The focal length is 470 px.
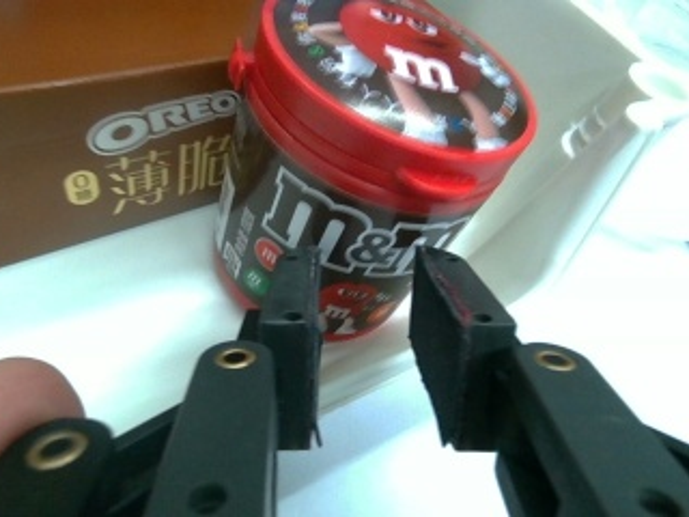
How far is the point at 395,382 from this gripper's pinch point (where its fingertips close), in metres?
0.04

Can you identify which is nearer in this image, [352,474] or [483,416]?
[483,416]

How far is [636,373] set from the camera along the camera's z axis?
0.568 feet

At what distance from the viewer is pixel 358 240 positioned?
0.10m

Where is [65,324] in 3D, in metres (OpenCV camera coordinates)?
(-0.077, 0.018, 0.124)

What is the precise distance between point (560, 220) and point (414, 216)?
5.5cm

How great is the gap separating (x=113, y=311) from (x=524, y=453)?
11.2 centimetres

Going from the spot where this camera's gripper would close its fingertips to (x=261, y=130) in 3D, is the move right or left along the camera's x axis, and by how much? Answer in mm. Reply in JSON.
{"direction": "left", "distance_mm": 22}

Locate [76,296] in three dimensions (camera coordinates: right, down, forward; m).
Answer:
(-0.077, 0.011, 0.129)

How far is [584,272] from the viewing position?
0.20 m

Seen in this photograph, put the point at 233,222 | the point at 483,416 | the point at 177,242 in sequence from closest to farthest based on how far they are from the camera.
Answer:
the point at 483,416, the point at 233,222, the point at 177,242

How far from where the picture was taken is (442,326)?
8.2cm

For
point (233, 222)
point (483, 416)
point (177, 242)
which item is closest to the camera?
point (483, 416)

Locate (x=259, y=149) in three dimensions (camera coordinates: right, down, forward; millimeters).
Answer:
(-19, -24, 103)

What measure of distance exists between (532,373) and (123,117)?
0.337 feet

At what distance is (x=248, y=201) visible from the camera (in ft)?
0.37

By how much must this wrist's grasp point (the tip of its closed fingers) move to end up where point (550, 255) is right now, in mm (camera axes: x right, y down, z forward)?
(54, -9, 20)

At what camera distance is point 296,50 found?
0.08 meters

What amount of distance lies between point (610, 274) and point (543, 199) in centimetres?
8.8

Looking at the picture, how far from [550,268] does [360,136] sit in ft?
0.25

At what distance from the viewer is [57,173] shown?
0.11 m

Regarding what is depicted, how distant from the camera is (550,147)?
0.504 feet

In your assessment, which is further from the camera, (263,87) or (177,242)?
(177,242)

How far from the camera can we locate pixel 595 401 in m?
0.06

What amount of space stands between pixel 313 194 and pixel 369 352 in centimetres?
6.0

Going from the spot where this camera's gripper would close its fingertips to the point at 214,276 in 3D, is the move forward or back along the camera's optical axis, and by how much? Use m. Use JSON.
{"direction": "forward", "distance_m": 0.032}

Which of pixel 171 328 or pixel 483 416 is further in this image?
pixel 171 328
